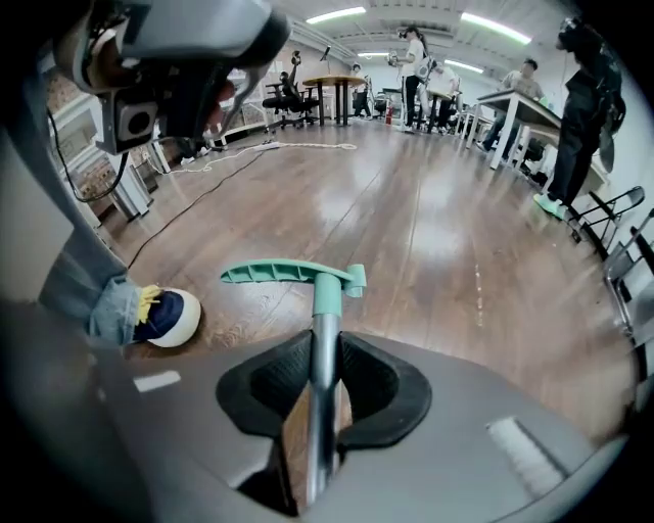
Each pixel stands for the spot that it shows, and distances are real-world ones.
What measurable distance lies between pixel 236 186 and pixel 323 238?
0.502m

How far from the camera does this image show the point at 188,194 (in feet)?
1.920

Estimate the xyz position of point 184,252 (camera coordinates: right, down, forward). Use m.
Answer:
(-0.375, -0.022, 0.326)

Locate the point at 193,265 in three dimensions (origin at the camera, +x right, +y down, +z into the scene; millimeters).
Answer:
(-311, 10, 299)

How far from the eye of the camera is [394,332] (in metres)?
0.209

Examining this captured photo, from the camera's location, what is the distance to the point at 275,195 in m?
0.473

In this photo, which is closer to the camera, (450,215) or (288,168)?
(450,215)

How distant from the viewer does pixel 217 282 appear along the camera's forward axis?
26.9cm

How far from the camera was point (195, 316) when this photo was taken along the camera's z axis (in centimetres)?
20.4

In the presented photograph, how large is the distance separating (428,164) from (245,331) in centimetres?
101.5

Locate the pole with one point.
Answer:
(325, 351)

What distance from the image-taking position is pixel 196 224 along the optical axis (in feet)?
1.329

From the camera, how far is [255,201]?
0.458 m

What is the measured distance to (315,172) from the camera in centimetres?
58.8

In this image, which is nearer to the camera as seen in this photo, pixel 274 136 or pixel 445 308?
pixel 445 308

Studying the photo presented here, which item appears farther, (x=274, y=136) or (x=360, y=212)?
(x=274, y=136)

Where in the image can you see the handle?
[290, 273]

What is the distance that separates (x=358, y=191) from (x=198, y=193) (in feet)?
2.322

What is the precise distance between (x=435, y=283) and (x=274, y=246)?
33.3cm
